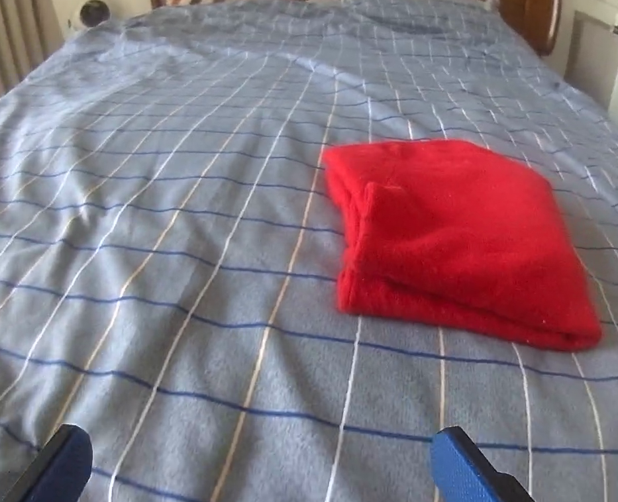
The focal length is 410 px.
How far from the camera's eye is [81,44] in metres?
0.897

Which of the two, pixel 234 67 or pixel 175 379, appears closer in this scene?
pixel 175 379

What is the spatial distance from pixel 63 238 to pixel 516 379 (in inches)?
12.94

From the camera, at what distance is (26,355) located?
0.639 ft

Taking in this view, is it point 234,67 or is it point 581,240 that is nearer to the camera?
point 581,240

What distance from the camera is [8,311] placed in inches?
8.62

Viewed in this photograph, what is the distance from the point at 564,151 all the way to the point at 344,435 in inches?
19.78

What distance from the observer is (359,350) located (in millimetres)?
211

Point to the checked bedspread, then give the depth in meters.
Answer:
(131,269), 0.252 meters

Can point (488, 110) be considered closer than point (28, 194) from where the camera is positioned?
No

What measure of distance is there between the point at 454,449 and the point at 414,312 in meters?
0.134

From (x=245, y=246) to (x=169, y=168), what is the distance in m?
0.144

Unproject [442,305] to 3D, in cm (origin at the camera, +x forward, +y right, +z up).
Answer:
(22.4, 7.7, -2.9)

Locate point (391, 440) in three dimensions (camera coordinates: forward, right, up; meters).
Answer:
(0.170, 0.040, -0.085)

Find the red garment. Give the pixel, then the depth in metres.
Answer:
(456,237), 0.234 metres

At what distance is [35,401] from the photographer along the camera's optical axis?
17.3 centimetres

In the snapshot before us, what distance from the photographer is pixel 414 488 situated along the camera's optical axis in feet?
0.497

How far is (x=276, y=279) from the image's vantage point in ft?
0.834

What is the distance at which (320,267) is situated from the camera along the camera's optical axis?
264 mm
